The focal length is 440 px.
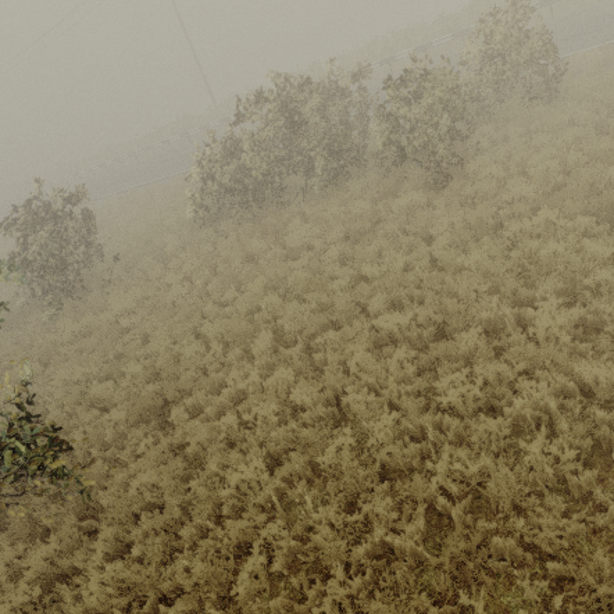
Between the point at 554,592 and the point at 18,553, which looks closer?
the point at 554,592

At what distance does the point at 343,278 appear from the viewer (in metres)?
9.76

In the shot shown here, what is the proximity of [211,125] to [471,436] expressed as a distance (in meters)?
32.4

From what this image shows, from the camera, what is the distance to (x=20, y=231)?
14.0 meters

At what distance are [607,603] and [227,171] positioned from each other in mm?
13702

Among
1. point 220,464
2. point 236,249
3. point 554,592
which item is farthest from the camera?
point 236,249

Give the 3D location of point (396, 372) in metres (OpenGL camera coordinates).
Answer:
(1.36, -1.01, -6.63)

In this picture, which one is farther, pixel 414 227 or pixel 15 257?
pixel 15 257

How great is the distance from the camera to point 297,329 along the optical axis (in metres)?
8.82

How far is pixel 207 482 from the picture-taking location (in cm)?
611

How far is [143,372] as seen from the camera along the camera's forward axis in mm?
9607

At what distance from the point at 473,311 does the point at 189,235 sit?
434 inches

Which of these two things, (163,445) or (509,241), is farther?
(509,241)

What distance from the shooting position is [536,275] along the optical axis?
7.30m

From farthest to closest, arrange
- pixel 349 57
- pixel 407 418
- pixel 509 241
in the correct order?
pixel 349 57 > pixel 509 241 > pixel 407 418

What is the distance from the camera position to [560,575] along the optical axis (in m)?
4.04

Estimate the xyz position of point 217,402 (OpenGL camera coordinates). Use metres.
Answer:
(-1.60, -1.73, -7.89)

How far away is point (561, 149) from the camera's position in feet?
35.1

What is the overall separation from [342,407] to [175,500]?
274cm

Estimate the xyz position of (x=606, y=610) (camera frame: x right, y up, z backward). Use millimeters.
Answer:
(2551, -2590, -3529)

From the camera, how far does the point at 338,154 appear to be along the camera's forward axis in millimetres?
13671

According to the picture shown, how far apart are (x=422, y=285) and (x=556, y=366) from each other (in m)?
3.27
